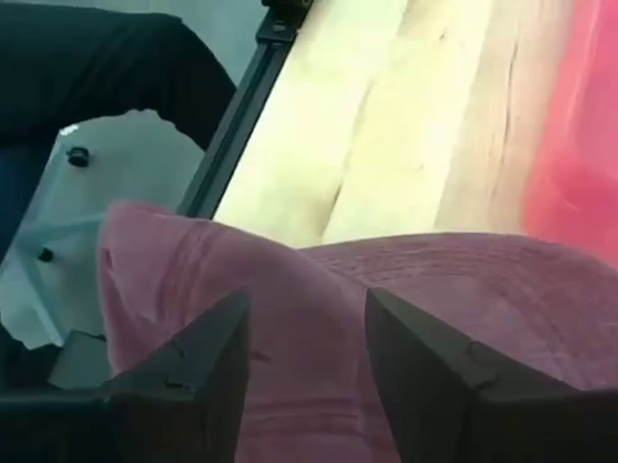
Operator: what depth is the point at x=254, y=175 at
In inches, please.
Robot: approximately 8.5 inches
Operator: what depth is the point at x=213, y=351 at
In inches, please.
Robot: approximately 2.6 inches
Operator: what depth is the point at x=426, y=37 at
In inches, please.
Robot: approximately 9.5 inches
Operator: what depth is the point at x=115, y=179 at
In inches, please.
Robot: approximately 40.1 inches
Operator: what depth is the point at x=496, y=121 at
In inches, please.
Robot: approximately 8.4 inches
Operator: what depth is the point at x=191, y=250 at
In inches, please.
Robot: approximately 5.3 inches
